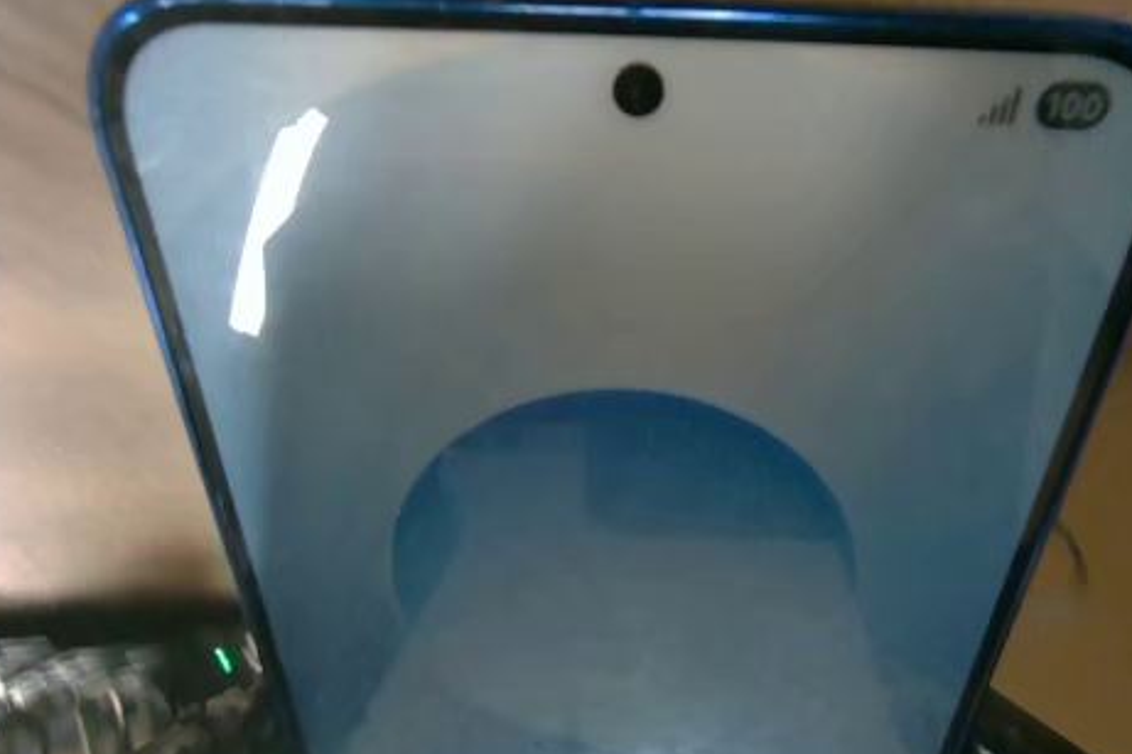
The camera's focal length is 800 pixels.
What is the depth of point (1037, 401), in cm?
6.5
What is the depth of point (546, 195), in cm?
5.8
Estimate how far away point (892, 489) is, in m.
0.070
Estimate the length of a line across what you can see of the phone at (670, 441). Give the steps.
Actual size ≈ 7.6 cm
Edges: (193, 436), (1079, 446)
Size in pixels = √((1079 − 193)² + (446 − 436)²) = 886 px
